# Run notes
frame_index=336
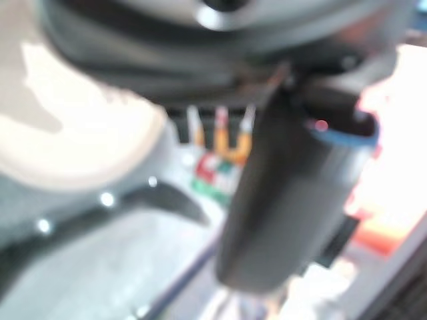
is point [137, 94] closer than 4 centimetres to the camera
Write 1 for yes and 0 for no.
0

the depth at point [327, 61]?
Roughly 4.6 centimetres.

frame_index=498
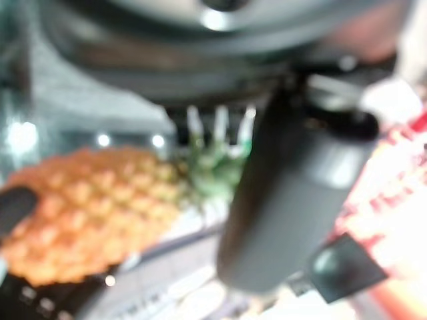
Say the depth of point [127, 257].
Roughly 15.0 centimetres.

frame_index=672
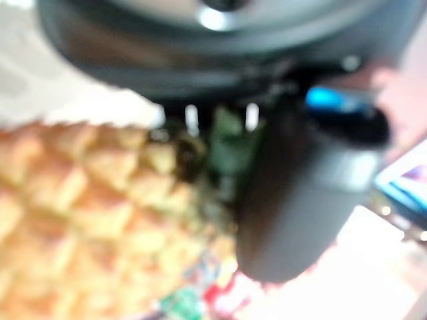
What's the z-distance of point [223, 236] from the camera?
Roughly 8.4 centimetres.

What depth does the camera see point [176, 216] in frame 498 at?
Roughly 16.3 centimetres.

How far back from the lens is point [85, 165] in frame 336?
Roughly 21.6 centimetres.

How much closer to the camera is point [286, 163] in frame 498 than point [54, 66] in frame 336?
7.3 centimetres.

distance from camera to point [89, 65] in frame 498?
Roughly 7.4 centimetres.

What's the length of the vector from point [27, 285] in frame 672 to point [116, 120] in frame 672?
Roughly 19.7 centimetres.

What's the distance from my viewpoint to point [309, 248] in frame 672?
Roughly 6.3 centimetres.

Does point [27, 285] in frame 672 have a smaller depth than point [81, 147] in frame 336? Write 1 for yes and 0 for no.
1

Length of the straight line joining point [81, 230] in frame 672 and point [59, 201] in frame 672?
Roughly 1.1 centimetres.

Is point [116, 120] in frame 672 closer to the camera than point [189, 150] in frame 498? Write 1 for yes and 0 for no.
0

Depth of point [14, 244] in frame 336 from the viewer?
Roughly 20.1 centimetres.

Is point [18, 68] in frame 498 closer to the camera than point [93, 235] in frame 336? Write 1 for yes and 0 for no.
1

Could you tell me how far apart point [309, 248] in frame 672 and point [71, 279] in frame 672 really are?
Roughly 7.4 centimetres.

